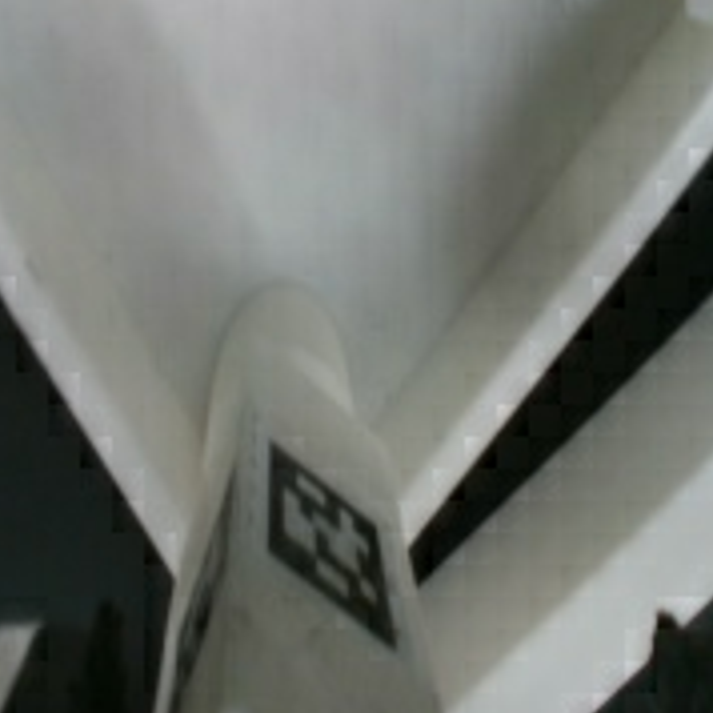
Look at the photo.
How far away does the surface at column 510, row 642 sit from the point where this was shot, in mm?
151 mm
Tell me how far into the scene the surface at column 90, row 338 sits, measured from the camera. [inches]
5.0 in
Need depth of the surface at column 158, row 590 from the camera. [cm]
16.0 cm
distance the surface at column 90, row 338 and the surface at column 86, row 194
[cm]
2.2 cm
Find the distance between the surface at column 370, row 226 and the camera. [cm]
14.8 cm
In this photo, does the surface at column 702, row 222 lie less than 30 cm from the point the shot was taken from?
yes
